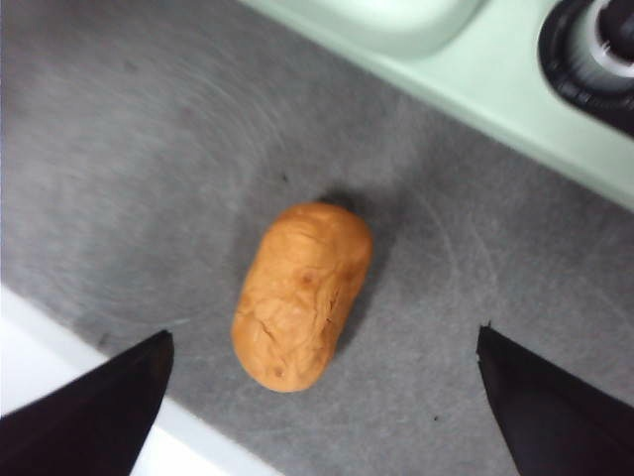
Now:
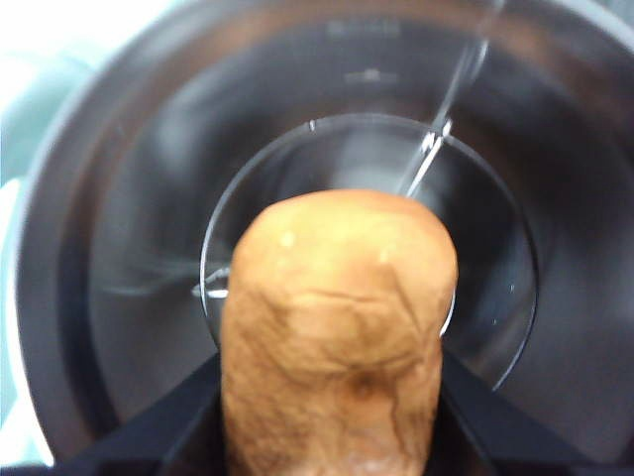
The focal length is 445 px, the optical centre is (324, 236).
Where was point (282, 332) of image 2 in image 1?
moved
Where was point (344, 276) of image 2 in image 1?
moved
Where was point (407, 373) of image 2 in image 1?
moved
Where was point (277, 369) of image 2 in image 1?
moved
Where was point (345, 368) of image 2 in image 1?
moved
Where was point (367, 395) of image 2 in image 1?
moved
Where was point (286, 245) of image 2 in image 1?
moved
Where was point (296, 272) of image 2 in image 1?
moved
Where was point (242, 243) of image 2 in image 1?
moved
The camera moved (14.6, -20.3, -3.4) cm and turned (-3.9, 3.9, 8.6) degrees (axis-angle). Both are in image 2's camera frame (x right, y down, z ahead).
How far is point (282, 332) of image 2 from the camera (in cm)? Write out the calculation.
Match in image 1: it moved, so can't triangulate
Depth ≈ 7.7 cm
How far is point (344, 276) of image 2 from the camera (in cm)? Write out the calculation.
Match in image 1: it moved, so can't triangulate
Depth ≈ 7.8 cm
